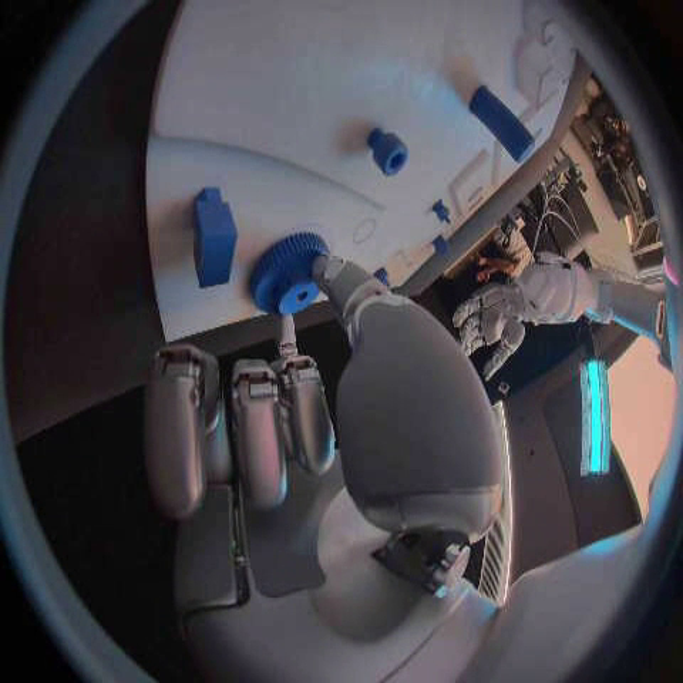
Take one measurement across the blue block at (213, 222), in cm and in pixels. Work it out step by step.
Physical size ~ 3.3 cm
Endpoints: (212, 186), (217, 284)
Apparent size = sqrt((217 - 212)**2 + (284 - 186)**2) = 98 px
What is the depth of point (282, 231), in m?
0.103
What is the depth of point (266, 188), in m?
0.074
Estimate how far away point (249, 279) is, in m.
0.123
